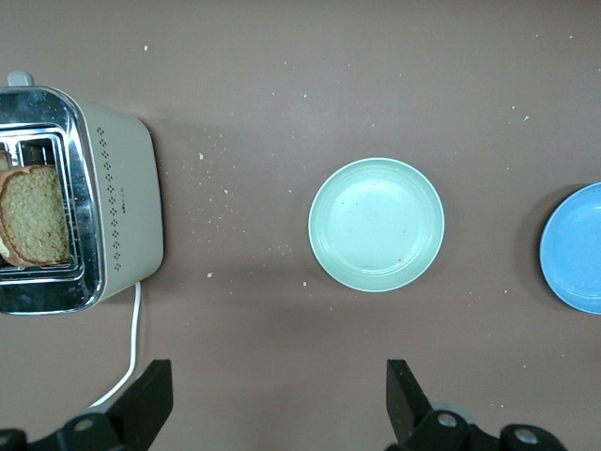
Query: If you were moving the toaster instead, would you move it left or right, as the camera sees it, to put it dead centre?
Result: Right
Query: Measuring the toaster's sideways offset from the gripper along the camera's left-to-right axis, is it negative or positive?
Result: Negative
